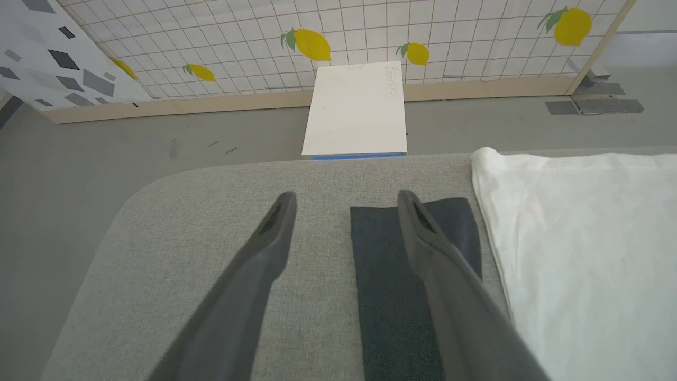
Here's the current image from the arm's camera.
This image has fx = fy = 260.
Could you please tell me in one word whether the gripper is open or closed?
Open
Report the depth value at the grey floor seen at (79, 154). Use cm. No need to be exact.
It's about 93cm away.
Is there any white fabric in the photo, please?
Yes, there is.
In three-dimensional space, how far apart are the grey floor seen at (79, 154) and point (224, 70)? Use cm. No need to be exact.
Best guess: 70cm.
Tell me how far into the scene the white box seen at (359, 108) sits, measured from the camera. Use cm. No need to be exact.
61cm.
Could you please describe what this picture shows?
Two dark gripper fingers reach over a grey textured surface with a dark cloth and a white cloth on it, while a white block-like object and a panel with a grid and yellow lemons stand behind.
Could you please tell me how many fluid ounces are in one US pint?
16 US fluid ounces
